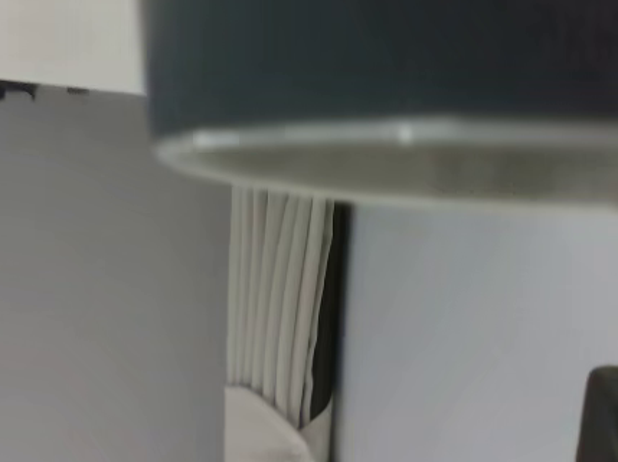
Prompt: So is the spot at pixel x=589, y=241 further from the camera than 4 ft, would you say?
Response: nope

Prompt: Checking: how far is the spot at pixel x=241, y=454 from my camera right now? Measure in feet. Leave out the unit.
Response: 4.5

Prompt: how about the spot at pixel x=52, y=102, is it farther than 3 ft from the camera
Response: yep

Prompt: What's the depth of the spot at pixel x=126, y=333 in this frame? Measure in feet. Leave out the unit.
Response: 5.0

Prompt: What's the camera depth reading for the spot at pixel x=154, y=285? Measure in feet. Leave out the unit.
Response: 5.0

